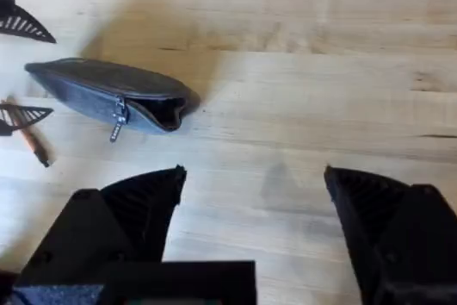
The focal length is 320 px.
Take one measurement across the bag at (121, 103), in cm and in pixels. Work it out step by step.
True size: about 20.1 cm
Edge pixels: (44, 87), (181, 117)
Apparent size = sqrt((181 - 44)^2 + (117 - 87)^2) = 140 px
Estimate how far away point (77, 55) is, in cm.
52.1
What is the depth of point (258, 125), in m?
0.46
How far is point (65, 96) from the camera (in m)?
0.46
